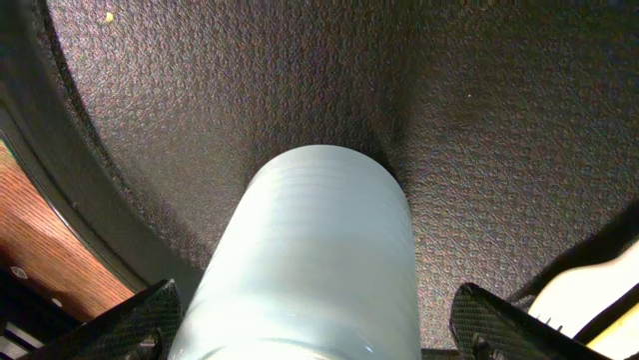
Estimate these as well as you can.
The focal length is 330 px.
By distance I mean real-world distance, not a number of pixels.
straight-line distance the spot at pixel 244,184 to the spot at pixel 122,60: 7 cm
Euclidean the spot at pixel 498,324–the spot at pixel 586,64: 10 cm
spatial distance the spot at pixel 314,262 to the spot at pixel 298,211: 2 cm
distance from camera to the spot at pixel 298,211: 9 cm
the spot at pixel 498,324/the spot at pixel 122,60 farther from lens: The spot at pixel 122,60
